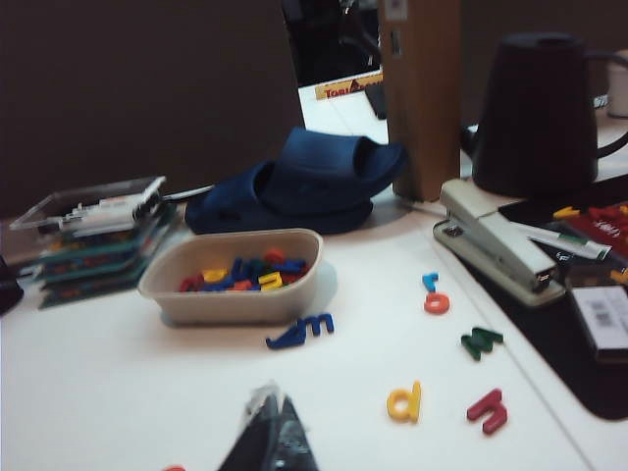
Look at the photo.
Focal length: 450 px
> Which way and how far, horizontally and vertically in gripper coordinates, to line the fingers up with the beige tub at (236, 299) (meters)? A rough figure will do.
Left by 0.07 m, down by 0.18 m
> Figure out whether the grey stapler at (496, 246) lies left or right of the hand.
Right
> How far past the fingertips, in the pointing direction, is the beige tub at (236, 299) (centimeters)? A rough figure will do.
Around 26 cm
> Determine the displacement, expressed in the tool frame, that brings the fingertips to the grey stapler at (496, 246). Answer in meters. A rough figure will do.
Right by 0.17 m, down by 0.15 m, forward by 0.29 m
